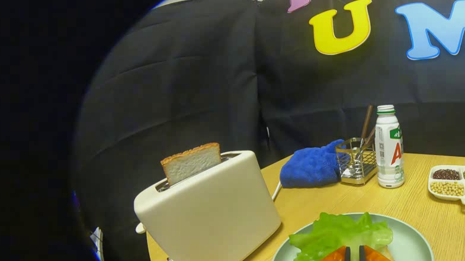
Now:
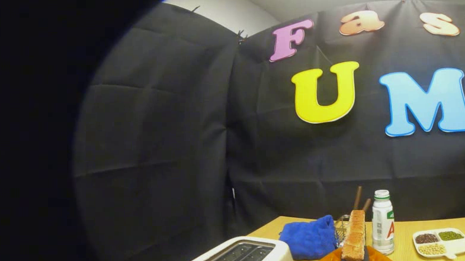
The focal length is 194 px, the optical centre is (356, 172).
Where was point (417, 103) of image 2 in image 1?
[439, 28]
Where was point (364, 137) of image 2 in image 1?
[384, 63]
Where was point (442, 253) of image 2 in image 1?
[458, 194]
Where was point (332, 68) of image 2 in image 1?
[346, 7]
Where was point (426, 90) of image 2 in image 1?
[447, 17]
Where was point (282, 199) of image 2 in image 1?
[306, 130]
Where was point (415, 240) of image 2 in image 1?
[431, 175]
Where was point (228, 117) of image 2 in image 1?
[257, 64]
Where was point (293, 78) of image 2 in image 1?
[310, 21]
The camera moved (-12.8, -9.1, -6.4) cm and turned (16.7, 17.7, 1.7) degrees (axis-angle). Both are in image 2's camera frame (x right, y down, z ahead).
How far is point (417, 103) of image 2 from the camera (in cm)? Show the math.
Match in image 1: (439, 28)
Lens distortion: too large to triangulate
Depth ≈ 63.2 cm
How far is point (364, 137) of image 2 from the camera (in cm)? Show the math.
Match in image 1: (384, 63)
Lens distortion: too large to triangulate
Depth ≈ 69.5 cm
